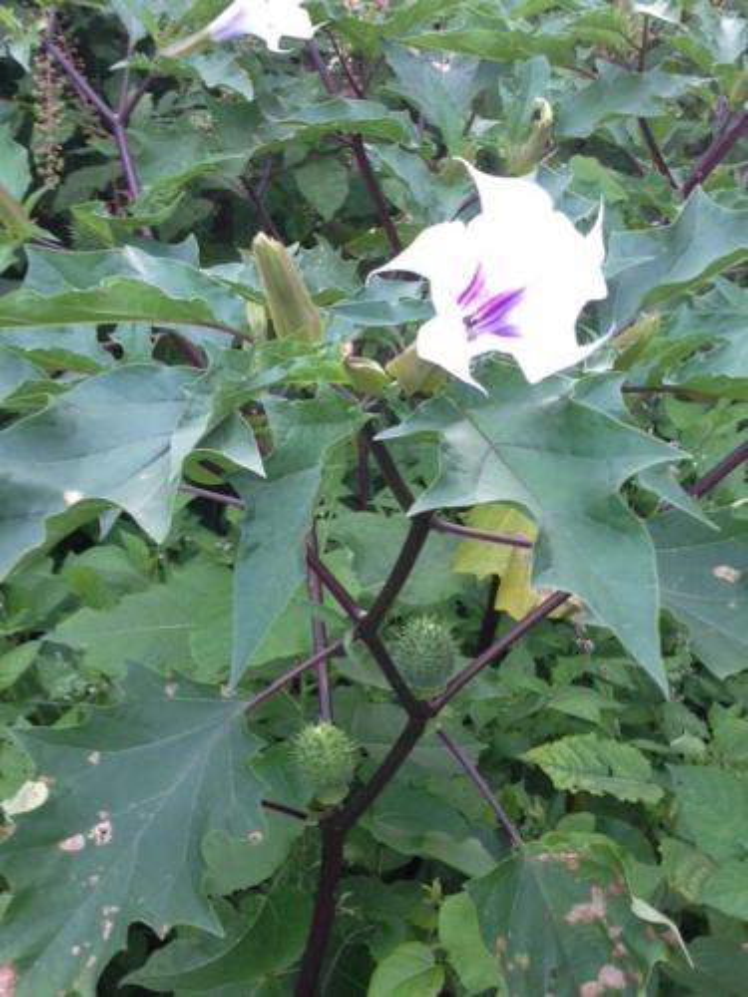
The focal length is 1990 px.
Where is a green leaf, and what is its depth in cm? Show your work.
Position in the image: (553, 489)
Edge pixels: (465, 389), (665, 684)
Apparent span = sqrt((665 - 465)**2 + (684 - 389)**2) = 356 px
Physical span ~ 12.1 cm
Distance = focal length * physical span / apparent span = 1990 * 12.1 / 356 = 67.6 cm
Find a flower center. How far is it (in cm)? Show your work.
Position in the image: (487, 308)
Edge pixels: (469, 284), (511, 337)
Apparent span = sqrt((511 - 469)**2 + (337 - 284)**2) = 68 px
Physical span ~ 2.5 cm
Distance = focal length * physical span / apparent span = 1990 * 2.5 / 68 = 73.2 cm
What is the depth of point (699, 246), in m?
0.822
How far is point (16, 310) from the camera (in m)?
0.725
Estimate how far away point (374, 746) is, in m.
0.973
